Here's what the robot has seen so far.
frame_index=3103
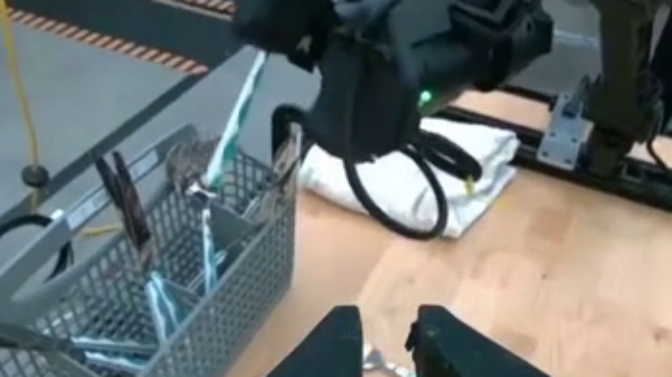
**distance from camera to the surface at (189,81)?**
Maybe 2544 millimeters.

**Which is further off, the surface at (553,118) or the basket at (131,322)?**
The surface at (553,118) is further.

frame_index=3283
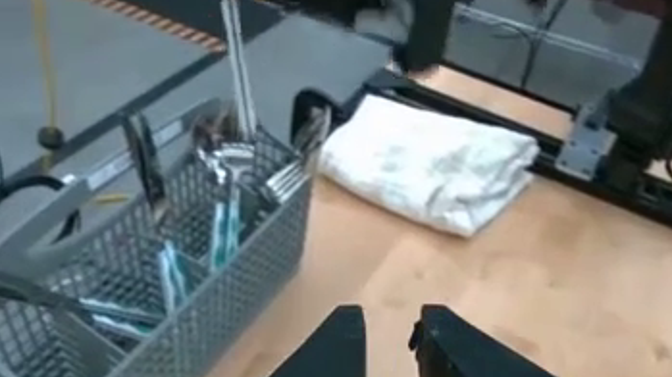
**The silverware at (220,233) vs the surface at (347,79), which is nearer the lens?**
The closer one is the silverware at (220,233).

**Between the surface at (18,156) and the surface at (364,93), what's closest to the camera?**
The surface at (364,93) is closer.

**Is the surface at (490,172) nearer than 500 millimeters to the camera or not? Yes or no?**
No.

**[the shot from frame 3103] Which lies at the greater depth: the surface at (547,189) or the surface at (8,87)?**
The surface at (8,87) is the more distant one.

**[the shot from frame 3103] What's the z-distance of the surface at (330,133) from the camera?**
That's 400 millimeters.

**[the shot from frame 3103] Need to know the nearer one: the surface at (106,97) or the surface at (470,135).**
The surface at (470,135) is the nearer one.

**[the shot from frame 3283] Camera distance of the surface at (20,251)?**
The depth is 416 millimeters.

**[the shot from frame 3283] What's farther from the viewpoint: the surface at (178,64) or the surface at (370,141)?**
Looks like the surface at (178,64).

